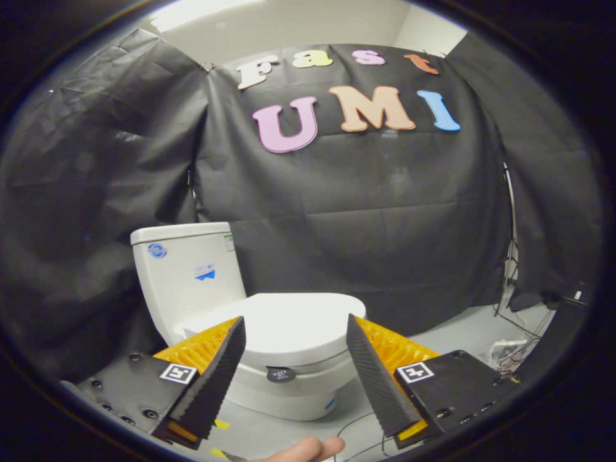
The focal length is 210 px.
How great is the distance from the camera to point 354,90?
2.435 feet

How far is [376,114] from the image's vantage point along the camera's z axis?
743 mm

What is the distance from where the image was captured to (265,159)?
0.874m

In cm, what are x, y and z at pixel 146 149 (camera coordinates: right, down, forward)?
(-65.6, -39.8, 60.9)

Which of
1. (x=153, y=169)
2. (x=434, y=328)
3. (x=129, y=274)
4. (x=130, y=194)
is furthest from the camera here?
(x=434, y=328)

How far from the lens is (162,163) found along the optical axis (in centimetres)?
69.1

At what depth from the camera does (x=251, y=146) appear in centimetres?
88.1

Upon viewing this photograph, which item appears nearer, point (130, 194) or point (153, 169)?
point (130, 194)

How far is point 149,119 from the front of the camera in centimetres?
60.4

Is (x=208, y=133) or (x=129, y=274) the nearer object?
(x=129, y=274)

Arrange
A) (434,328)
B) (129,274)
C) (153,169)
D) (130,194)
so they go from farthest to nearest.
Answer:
(434,328), (153,169), (130,194), (129,274)

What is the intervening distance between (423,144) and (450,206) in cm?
32.5

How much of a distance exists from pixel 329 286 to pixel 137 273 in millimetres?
713

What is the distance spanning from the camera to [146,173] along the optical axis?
61.9 centimetres

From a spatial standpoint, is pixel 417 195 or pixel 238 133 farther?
pixel 238 133

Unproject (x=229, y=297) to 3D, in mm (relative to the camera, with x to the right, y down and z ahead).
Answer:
(-258, 249, 626)

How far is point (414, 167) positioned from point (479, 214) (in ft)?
1.278

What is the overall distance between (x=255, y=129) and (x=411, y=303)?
1154 mm

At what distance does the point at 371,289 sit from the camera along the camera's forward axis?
0.806 meters

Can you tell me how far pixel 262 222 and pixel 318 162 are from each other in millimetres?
379

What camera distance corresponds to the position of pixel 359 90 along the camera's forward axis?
2.445 ft

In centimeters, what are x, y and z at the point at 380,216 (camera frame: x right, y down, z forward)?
(28.1, -6.6, 78.4)

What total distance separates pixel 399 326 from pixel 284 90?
1.396m
